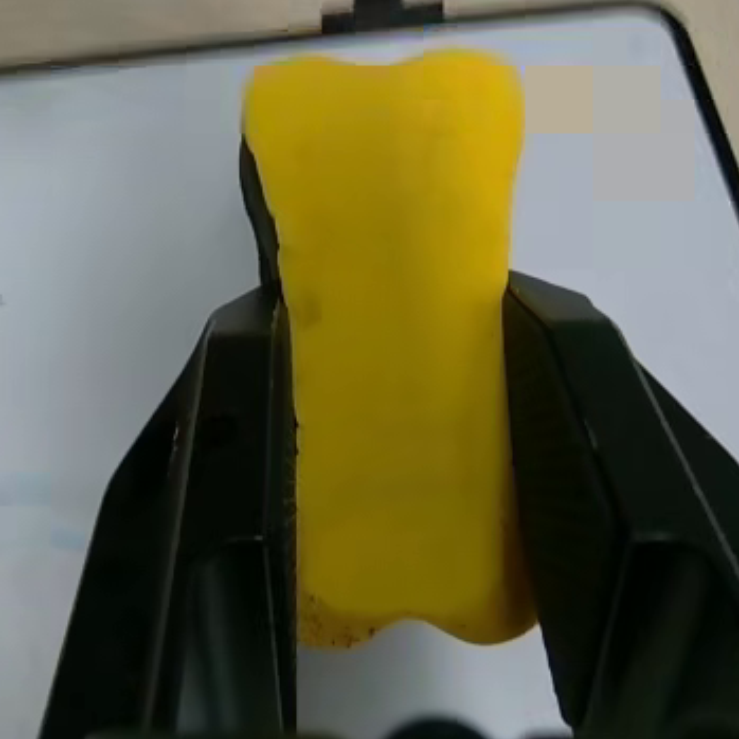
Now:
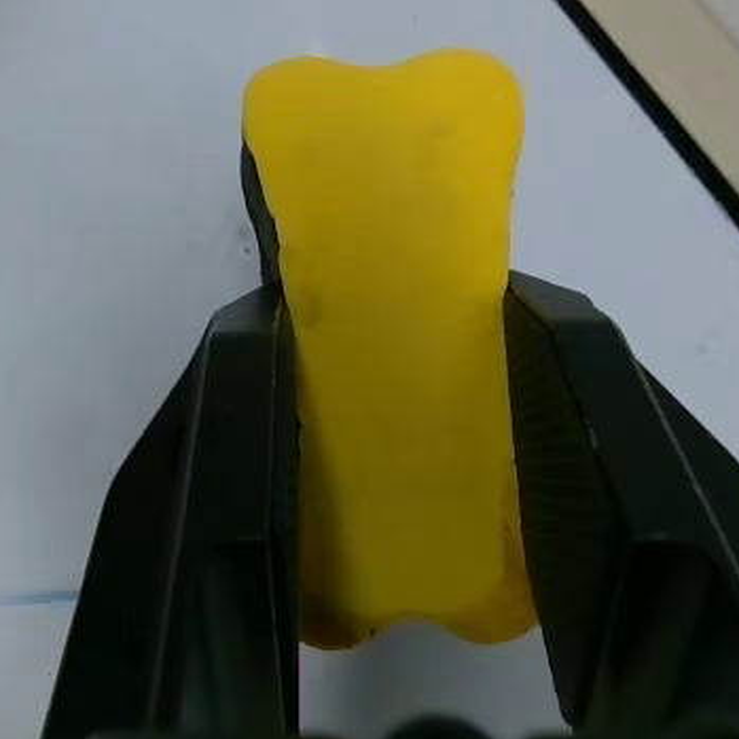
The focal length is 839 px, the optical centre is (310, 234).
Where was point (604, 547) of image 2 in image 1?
on the gripper
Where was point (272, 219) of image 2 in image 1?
on the gripper
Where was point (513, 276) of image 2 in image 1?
on the gripper
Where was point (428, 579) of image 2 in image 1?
moved
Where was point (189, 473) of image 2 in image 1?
on the gripper
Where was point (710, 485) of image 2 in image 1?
on the gripper
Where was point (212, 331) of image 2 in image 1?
on the gripper
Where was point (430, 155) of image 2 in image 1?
moved
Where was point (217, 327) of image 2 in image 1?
on the gripper
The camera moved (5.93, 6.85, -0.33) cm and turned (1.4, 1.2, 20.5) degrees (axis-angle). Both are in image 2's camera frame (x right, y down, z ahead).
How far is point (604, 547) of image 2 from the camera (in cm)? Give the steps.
In image 1: it moves with the camera, so can't triangulate
Depth ≈ 6.5 cm
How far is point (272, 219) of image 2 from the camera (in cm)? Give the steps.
In image 1: it moves with the camera, so can't triangulate
Depth ≈ 9.9 cm
